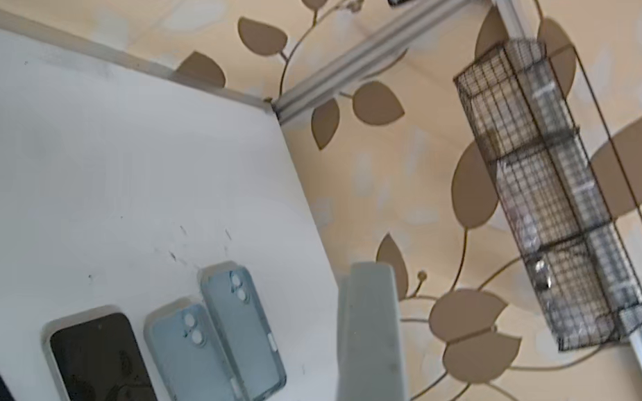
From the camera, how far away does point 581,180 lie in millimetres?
623

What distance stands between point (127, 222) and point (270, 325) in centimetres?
21.1

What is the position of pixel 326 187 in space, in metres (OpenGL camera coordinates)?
(0.015, 0.018, -0.870)

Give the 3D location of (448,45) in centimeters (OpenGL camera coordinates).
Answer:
(21.2, 23.2, -76.7)

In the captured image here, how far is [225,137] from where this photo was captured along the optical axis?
687mm

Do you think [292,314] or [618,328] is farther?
[292,314]

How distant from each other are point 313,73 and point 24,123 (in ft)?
1.587

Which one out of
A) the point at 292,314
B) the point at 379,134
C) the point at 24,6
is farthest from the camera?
the point at 379,134

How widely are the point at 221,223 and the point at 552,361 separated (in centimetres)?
53.1

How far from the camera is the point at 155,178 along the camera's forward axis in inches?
21.34

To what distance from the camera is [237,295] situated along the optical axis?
1.845 ft

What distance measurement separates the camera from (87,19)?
1.801 ft

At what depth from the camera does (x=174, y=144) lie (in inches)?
23.32

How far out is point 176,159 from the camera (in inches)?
23.00

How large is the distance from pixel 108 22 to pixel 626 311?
0.692 m

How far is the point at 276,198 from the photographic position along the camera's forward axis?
733 millimetres

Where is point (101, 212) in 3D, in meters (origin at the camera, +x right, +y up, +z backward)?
(-0.204, -0.014, -0.467)

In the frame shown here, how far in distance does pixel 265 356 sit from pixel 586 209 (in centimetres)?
47.4

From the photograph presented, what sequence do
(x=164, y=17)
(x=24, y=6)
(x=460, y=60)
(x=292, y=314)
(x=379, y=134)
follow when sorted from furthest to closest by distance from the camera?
(x=379, y=134) → (x=460, y=60) → (x=292, y=314) → (x=164, y=17) → (x=24, y=6)

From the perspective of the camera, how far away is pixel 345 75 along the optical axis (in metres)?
0.831

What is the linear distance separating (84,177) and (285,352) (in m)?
0.296

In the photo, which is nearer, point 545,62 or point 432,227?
point 545,62
